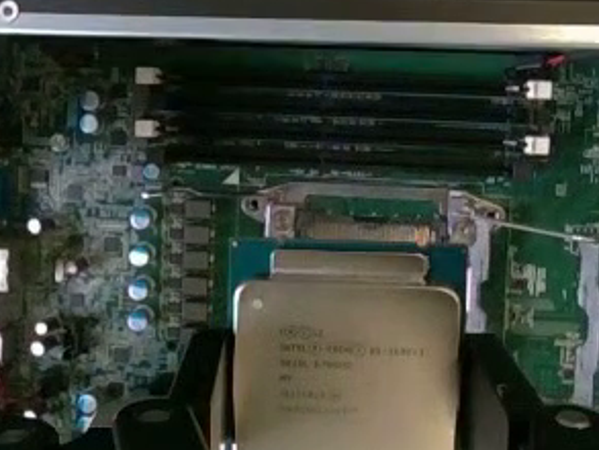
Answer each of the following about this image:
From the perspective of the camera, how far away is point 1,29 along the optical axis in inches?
6.84

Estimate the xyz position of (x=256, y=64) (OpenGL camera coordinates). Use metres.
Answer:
(-0.017, 0.065, -0.320)

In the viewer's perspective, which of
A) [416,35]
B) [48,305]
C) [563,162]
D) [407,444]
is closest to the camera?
[407,444]

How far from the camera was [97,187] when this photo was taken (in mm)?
333

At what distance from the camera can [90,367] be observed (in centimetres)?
34.4

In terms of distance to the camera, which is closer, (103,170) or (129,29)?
(129,29)

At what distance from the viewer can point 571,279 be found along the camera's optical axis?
320 millimetres

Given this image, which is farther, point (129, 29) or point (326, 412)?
point (129, 29)

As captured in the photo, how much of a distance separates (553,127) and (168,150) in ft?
0.50

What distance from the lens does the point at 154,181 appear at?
1.083 ft

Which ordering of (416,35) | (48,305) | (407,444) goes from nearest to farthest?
1. (407,444)
2. (416,35)
3. (48,305)

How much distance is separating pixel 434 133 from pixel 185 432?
0.23 meters

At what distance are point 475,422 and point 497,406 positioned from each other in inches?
0.65

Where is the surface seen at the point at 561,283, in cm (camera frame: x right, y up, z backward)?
(10.2, -2.2, -32.0)

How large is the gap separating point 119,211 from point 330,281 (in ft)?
0.68

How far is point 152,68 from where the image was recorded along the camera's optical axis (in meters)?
0.31

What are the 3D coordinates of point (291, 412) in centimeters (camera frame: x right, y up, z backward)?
(-0.1, -3.2, -14.3)

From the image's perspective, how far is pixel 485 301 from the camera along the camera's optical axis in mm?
324

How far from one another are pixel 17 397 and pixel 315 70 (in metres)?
0.18

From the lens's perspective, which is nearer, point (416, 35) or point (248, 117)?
point (416, 35)

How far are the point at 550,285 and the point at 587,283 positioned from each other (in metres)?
0.01

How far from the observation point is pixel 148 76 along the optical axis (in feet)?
1.01

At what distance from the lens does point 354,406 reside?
0.466ft
